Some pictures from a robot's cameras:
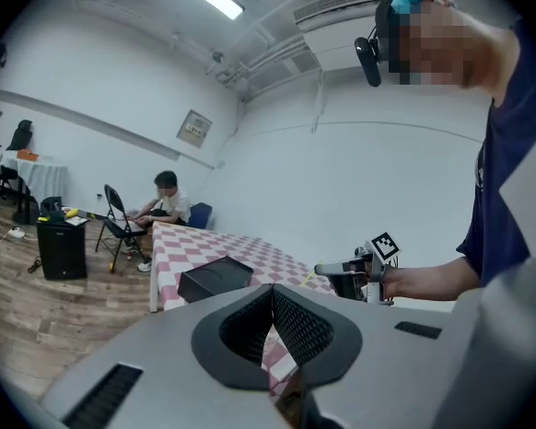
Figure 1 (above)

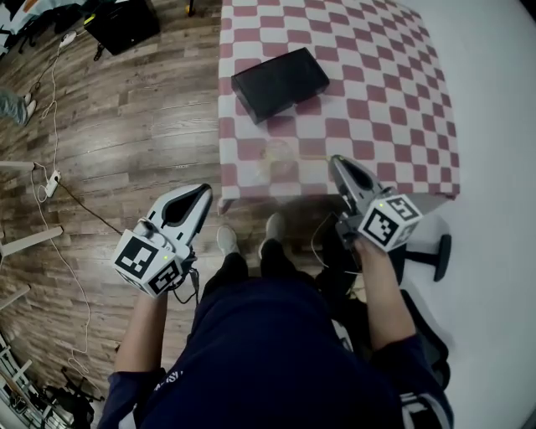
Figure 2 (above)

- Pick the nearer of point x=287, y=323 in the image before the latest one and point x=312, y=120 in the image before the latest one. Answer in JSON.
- {"value": "point x=287, y=323 in the image before the latest one"}
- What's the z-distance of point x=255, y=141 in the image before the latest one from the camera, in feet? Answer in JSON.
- {"value_ft": 6.2}
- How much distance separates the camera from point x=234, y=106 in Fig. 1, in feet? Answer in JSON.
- {"value_ft": 7.5}
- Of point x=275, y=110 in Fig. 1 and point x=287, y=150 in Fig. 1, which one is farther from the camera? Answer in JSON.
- {"value": "point x=275, y=110 in Fig. 1"}
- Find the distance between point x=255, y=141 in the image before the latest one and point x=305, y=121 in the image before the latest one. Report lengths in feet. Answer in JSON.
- {"value_ft": 2.6}
